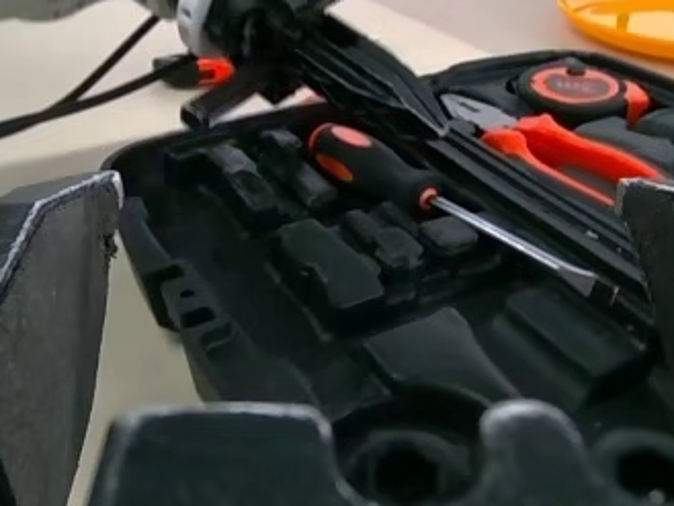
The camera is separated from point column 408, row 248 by 11.0 in.
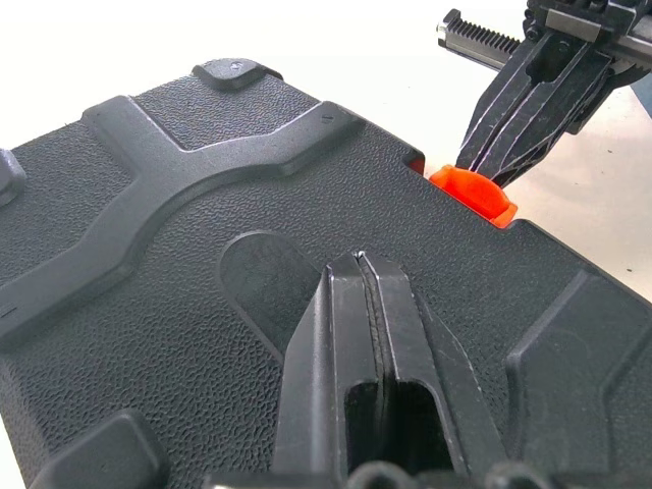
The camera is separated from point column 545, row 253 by 4.8 in.
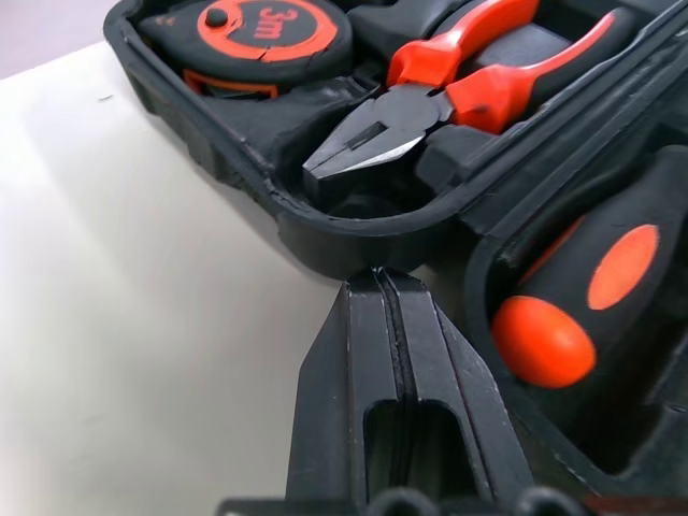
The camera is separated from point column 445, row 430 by 2.3 in.
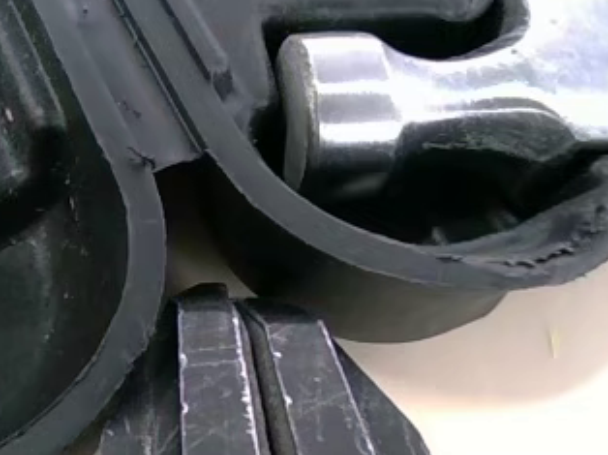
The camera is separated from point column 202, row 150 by 3.9 in.
